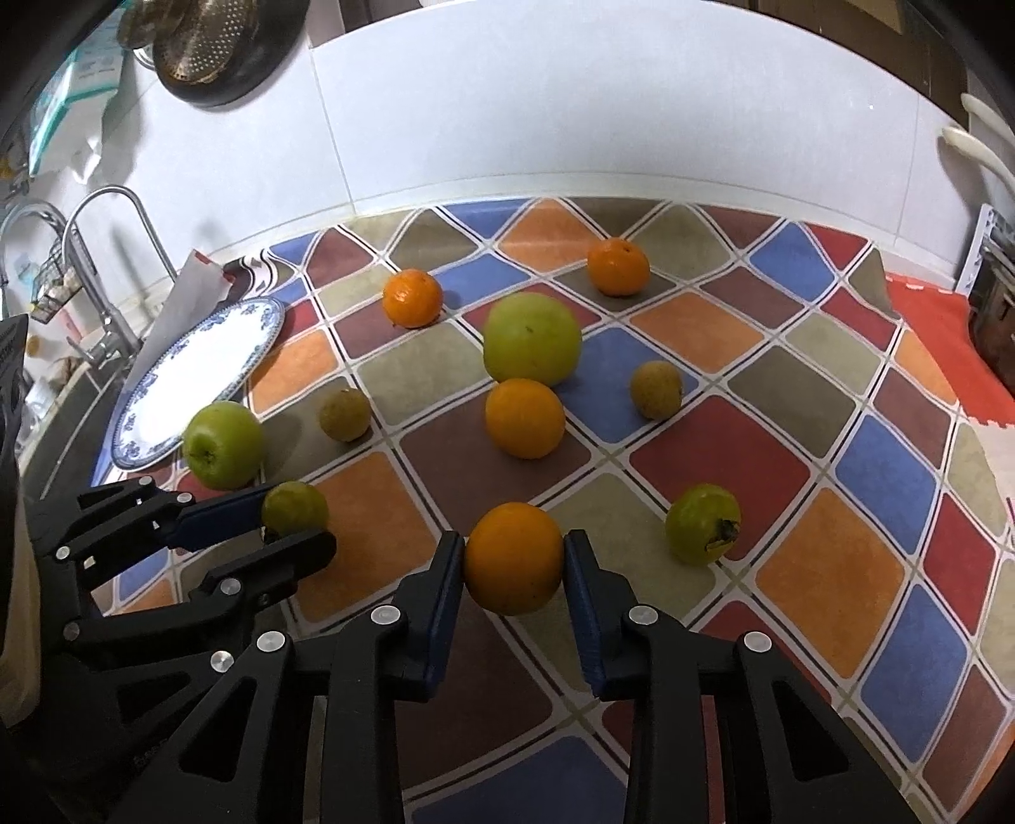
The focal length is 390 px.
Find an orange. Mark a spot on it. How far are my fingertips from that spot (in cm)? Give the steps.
Where the fingertips would meet: pixel (516, 543), depth ≈ 12.9 cm
Orange: pixel (516, 544), depth ≈ 10.8 cm
Forward = object depth − fingertip depth = 10.8 − 12.9 = -2.1 cm
Right of the fingertips ≈ 0.0 cm
Down from the fingertips ≈ -0.6 cm
Distance = √(forward² + right² + down²) = √((-2.1)² + 0.0² + (-0.6)²) = 2.2 cm
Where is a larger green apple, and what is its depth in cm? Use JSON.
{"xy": [223, 438], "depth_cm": 15.9}
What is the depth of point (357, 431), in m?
0.189
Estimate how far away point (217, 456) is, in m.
0.158
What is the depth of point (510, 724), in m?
0.106
